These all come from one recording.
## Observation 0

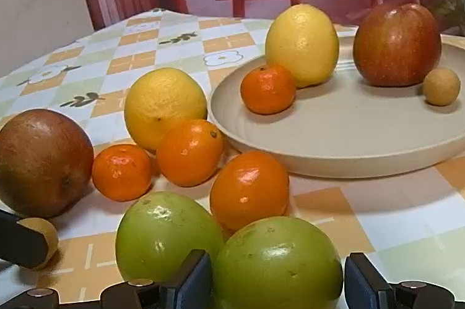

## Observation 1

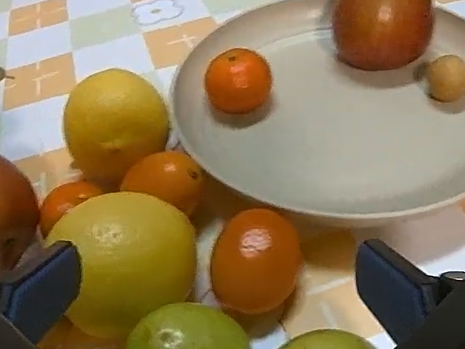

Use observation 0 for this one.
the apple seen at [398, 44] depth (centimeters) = 30.6
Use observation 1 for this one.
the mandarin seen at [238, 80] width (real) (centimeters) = 3.8
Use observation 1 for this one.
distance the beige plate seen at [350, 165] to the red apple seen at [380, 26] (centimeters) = 8.3
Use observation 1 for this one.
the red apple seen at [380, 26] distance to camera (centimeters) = 28.6
